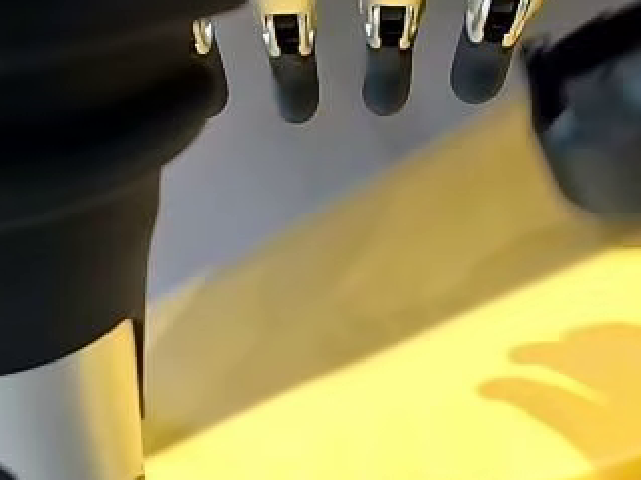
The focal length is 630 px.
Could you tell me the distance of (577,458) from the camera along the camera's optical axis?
14.4cm

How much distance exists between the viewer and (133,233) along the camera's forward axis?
70mm

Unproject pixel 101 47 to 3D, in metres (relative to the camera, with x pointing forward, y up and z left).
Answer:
(0.052, 0.016, 0.018)

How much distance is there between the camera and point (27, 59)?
49 millimetres

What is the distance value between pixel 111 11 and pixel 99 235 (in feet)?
0.080

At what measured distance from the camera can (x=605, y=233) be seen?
0.227 meters

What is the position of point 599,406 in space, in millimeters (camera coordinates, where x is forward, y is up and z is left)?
(154, -40, -68)

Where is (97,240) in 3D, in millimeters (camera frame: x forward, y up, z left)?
(66, 0, 23)

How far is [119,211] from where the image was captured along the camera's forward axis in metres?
0.066

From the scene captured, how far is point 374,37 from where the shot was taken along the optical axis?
7.42 inches

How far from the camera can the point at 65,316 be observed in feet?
0.227

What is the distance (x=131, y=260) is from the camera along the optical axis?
7.3 cm

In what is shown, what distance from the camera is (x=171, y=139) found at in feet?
0.204

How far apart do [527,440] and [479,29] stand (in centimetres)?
10.5

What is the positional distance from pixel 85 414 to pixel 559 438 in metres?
0.116
